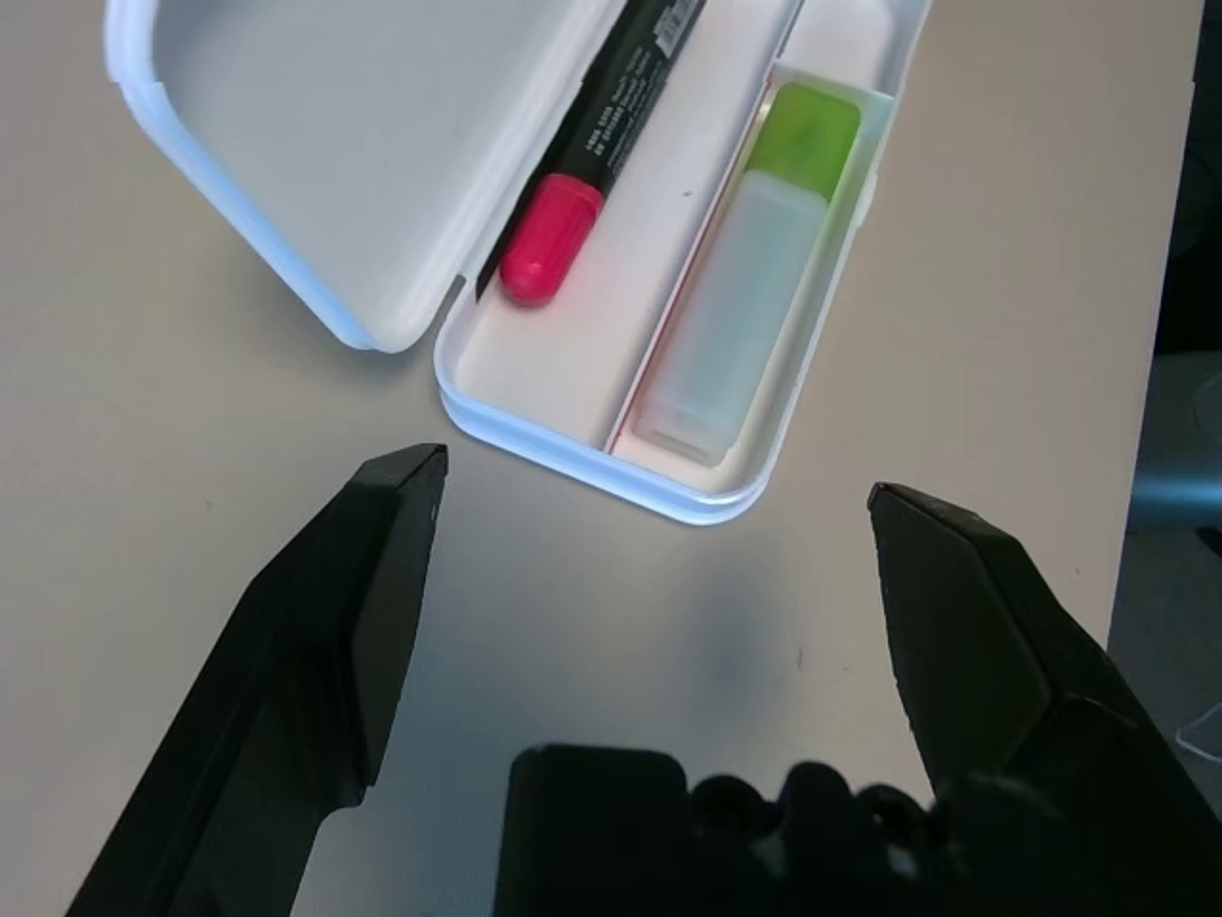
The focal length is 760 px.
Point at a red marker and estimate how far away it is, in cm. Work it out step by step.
Position in the image: (625, 81)
Opposite edges: (564, 128), (626, 159)
Size in pixels = √((626 − 564)² + (159 − 128)²) = 69 px
Actual size ≈ 1.8 cm
Depth = focal length × actual size / size in pixels = 760 × 1.8 / 69 = 19.8 cm
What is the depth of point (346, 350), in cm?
19.6
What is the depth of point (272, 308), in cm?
19.9
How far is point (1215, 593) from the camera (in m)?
1.055
